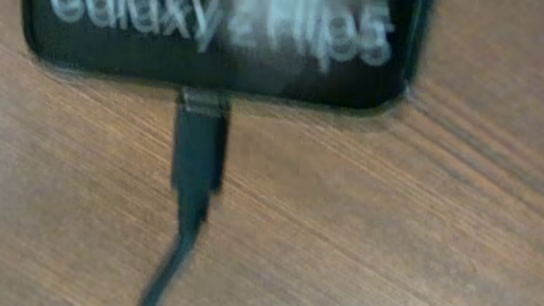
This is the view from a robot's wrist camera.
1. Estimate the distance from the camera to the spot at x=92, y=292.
10.9 in.
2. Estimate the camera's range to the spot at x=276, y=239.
11.4 in.
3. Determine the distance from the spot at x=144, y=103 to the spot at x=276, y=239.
4.1 in.
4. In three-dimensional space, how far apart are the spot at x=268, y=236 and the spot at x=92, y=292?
4.1 in.
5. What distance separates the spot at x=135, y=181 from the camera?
11.1 in.
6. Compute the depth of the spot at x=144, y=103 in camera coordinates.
11.2 in.
